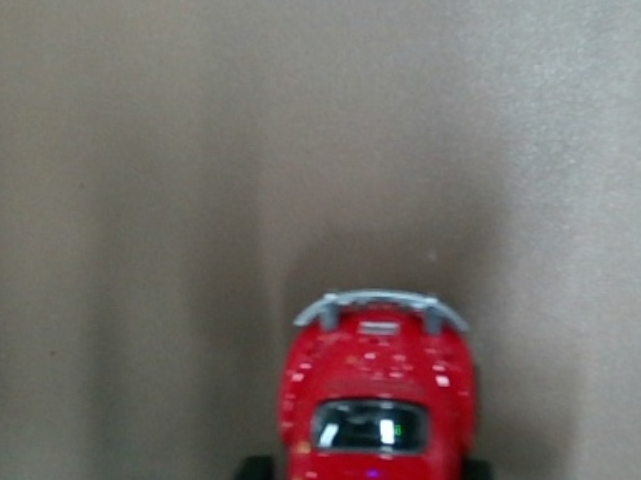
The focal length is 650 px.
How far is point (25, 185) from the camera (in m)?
0.155
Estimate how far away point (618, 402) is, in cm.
15.9
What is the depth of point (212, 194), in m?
0.154
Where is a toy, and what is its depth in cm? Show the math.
Location: (376, 405)
Edges: (287, 475), (460, 473)
Size in the image = √((460 - 287)² + (475 - 473)²) = 173 px
True size ≈ 3.6 cm
Depth = focal length · true size / size in the image = 650 · 3.6 / 173 = 13.5 cm
